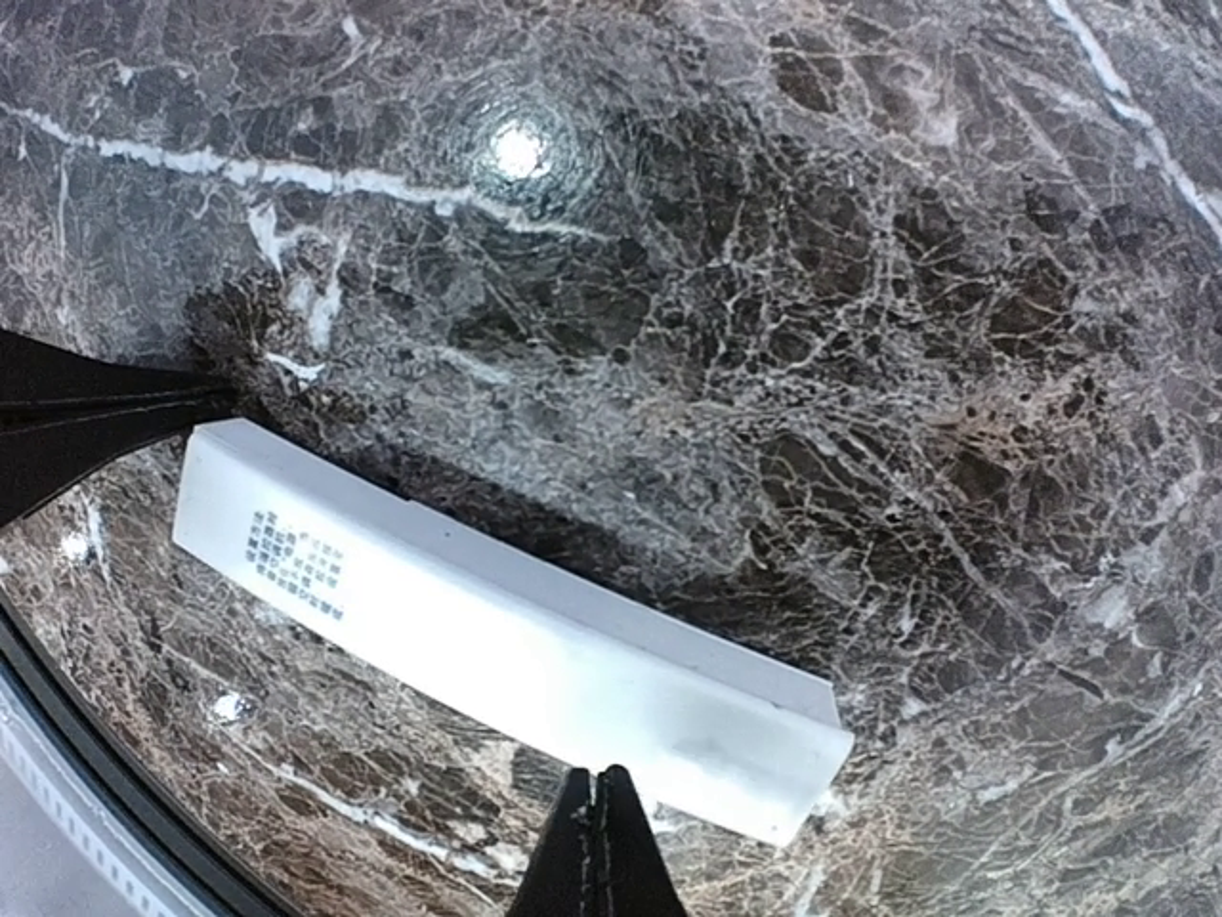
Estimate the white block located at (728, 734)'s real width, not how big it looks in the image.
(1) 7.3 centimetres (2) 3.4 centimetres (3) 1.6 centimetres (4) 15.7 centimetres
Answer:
(2)
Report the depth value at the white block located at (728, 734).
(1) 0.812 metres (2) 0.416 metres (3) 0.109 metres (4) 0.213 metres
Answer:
(3)
